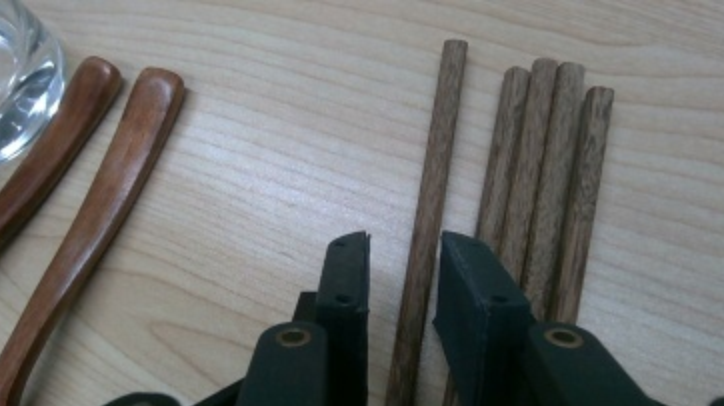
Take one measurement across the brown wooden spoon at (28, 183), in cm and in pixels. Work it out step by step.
Physical span ≈ 1.2 cm
Edges: (14, 173), (45, 195)
Span in pixels = √((45 - 14)² + (195 - 173)²) = 38 px
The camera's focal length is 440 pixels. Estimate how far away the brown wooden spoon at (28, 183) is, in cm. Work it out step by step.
Depth = focal length × physical span / span in pixels = 440 × 1.2 / 38 = 13.9 cm
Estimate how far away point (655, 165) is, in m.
0.117
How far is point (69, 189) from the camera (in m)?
0.140
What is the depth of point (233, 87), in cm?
14.2
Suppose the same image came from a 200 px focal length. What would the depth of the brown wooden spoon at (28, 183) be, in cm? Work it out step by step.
Depth = focal length × physical span / span in pixels = 200 × 1.2 / 38 = 6.3 cm
